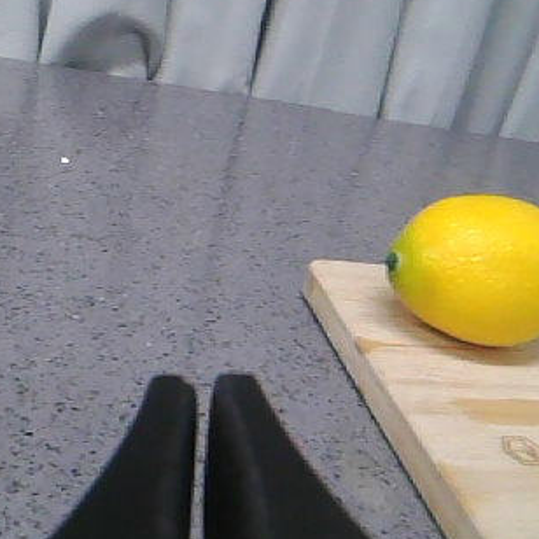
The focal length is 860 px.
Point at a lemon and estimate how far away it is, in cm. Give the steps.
Location: (487, 266)
Endpoints: (486, 195), (486, 345)
Apparent size = 345 - 195 = 150 px
True size ≈ 6.4 cm
Depth = focal length × true size / apparent size = 860 × 6.4 / 150 = 36.7 cm
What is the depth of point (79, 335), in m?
0.36
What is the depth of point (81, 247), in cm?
43.4
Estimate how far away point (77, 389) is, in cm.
32.9
